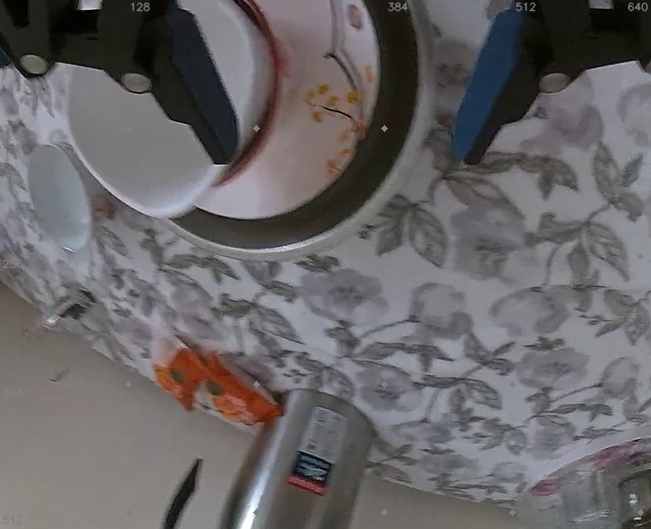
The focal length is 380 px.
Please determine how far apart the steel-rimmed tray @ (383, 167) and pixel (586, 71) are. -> Going straight from the steel-rimmed tray @ (383, 167) to pixel (586, 71) covers 6.2 inches.
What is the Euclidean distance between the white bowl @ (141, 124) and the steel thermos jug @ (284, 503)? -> The distance separating the white bowl @ (141, 124) and the steel thermos jug @ (284, 503) is roughly 12.4 inches.
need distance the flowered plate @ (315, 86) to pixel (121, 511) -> Pixel (121, 511) lies at a distance from the flowered plate @ (315, 86) of about 20.9 inches.
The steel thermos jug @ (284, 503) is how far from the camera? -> The steel thermos jug @ (284, 503) is at a depth of 11.6 inches.
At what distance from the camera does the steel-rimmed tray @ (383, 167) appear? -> The estimated depth of the steel-rimmed tray @ (383, 167) from the camera is 7.8 inches.
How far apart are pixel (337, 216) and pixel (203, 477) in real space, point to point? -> The 3D distance between pixel (337, 216) and pixel (203, 477) comes to 16.9 inches.
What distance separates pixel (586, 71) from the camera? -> Measured from the camera, pixel (586, 71) is 7.2 inches away.
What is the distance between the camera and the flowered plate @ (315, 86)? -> The camera is separated from the flowered plate @ (315, 86) by 8.3 inches.
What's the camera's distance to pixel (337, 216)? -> The distance from the camera to pixel (337, 216) is 8.7 inches.
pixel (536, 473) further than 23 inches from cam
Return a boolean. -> False
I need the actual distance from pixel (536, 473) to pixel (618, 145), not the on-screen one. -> The estimated distance from pixel (618, 145) to pixel (536, 473) is 16.1 inches.
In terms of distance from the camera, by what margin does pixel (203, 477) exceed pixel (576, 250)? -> The range offset of pixel (203, 477) beyond pixel (576, 250) is 8.0 inches.
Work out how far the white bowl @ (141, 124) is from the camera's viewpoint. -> The distance between the lens and the white bowl @ (141, 124) is 6.9 inches.
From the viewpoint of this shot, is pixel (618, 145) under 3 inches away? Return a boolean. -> False
